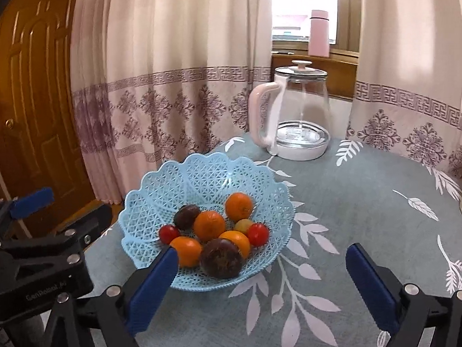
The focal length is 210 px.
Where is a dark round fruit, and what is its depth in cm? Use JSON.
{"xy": [221, 260], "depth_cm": 18.9}
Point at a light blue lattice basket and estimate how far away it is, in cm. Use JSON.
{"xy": [202, 180], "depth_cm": 32.1}
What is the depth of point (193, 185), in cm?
31.6
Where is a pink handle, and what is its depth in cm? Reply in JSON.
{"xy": [259, 90], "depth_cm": 35.6}
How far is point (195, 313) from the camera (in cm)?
18.1
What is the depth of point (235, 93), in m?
0.612
